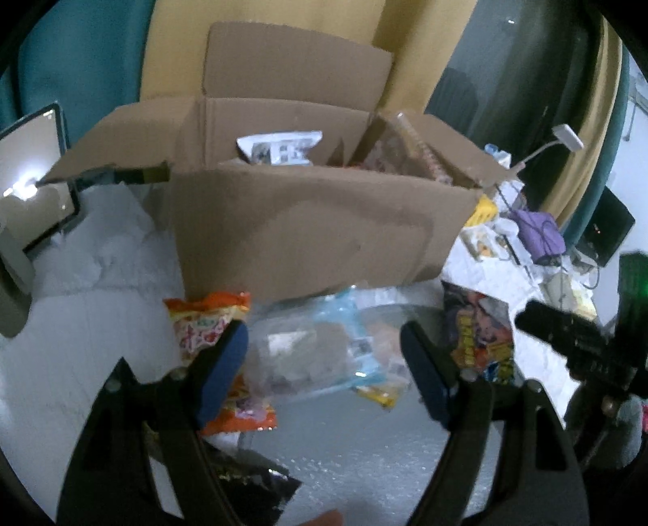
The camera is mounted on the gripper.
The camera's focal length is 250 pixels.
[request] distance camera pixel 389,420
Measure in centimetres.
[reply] 16.1 centimetres
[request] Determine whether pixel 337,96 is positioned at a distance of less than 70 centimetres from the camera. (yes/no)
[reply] yes
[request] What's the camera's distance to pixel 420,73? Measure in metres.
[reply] 0.281 metres
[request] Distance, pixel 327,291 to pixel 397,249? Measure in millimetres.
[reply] 70 millimetres
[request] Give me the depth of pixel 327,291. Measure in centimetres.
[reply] 20.7 centimetres
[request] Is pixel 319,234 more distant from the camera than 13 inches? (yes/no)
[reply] no
